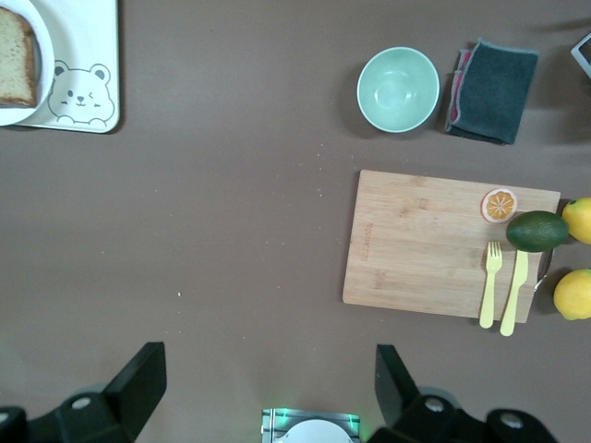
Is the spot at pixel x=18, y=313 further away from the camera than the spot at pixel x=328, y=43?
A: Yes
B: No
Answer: A: Yes
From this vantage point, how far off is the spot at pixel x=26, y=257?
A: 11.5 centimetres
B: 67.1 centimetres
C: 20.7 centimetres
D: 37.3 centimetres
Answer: B: 67.1 centimetres
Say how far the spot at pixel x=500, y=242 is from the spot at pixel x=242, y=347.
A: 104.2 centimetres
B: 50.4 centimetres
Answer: B: 50.4 centimetres
